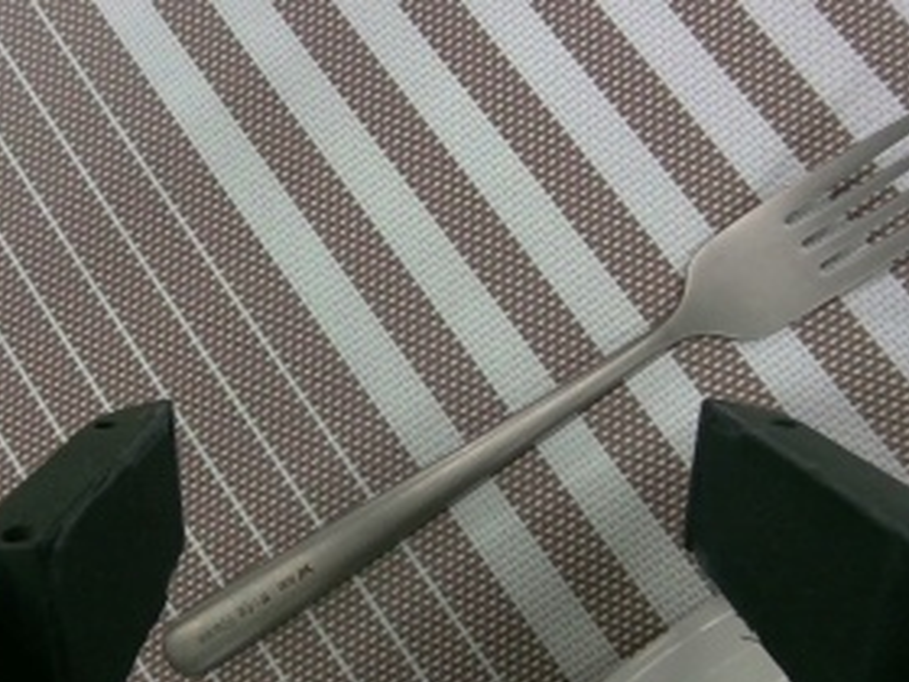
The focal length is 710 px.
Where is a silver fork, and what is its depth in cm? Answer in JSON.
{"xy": [796, 251], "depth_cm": 14.6}
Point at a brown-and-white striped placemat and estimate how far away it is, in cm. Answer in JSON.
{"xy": [316, 219], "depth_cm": 16.0}
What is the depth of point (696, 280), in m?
0.148
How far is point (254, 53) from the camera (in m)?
0.165
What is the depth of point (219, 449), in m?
0.158
